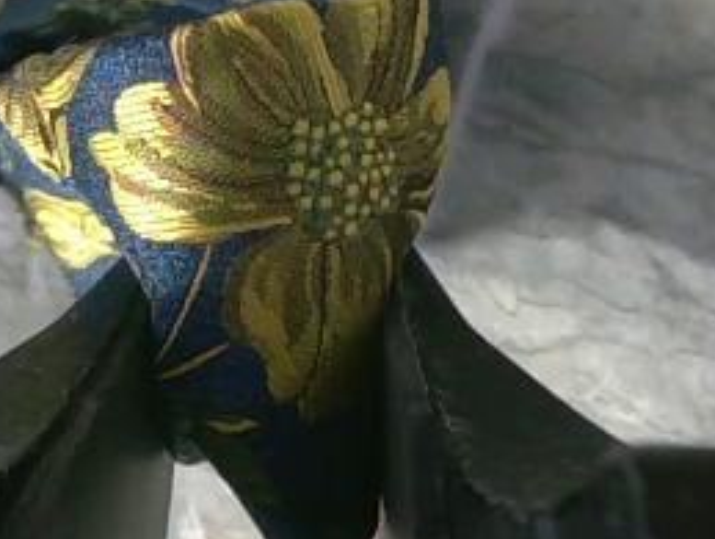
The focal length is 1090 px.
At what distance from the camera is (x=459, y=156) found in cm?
16.4

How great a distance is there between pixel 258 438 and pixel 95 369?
0.112 feet

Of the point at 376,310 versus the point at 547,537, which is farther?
the point at 376,310

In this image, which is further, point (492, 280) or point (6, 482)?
point (492, 280)

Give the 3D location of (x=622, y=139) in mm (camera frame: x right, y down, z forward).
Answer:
(34, -17, 141)

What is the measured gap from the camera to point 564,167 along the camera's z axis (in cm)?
15.1

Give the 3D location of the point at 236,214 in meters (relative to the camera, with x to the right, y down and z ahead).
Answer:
(-0.013, -0.006, 0.118)

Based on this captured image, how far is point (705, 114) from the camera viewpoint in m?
0.130

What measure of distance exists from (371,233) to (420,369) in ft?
0.102

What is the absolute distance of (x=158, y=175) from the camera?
0.116m

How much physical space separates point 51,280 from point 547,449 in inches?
9.71

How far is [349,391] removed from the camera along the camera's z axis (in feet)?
0.425

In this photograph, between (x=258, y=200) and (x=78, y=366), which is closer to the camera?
(x=78, y=366)

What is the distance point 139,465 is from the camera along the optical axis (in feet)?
0.336

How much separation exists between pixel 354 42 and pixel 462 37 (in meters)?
0.035

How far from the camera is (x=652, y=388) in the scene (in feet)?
0.541

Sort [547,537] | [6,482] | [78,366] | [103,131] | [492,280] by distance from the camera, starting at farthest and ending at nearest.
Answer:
[492,280] > [103,131] > [78,366] > [6,482] > [547,537]

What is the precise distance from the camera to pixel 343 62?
0.118m

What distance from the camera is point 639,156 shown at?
0.141 m

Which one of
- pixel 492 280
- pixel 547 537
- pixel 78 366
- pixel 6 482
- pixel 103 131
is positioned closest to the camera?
pixel 547 537

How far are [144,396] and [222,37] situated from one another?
1.49 inches

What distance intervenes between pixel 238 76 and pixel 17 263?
8.66 inches

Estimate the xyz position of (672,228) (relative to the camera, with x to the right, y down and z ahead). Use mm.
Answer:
(41, -6, 145)
